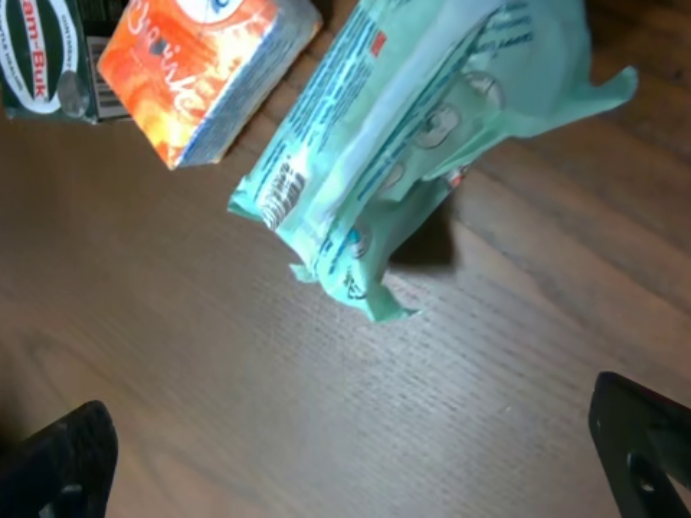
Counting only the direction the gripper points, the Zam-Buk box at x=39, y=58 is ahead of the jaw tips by 13.2 cm.
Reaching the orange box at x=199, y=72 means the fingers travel 4.4 cm to the left, 6.3 cm up and 8.6 cm forward.
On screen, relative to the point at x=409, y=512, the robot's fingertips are higher.
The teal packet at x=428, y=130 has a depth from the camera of 11.4 cm.
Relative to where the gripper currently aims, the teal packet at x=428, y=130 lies 2.2 cm to the right and 5.2 cm up.
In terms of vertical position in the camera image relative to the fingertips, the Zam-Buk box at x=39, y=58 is further up.
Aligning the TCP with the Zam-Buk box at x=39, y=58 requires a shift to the left.
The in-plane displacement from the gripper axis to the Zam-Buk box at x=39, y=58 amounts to 12.2 cm to the left and 6.7 cm up.
